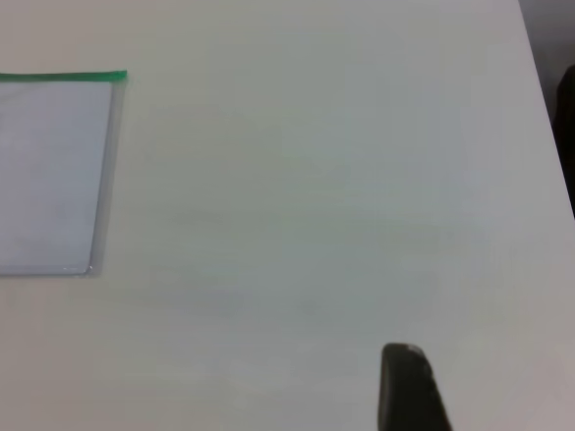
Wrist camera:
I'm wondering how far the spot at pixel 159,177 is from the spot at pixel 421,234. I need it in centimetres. My estimate is 23.0 cm.
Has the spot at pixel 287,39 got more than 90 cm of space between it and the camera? nope
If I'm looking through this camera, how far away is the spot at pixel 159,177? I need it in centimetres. Close to 52.1 cm.
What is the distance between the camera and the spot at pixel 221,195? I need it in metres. It's about 0.515 m away.
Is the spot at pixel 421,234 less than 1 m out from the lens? yep
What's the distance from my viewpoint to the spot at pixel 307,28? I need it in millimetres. Somewhere near 633 mm.
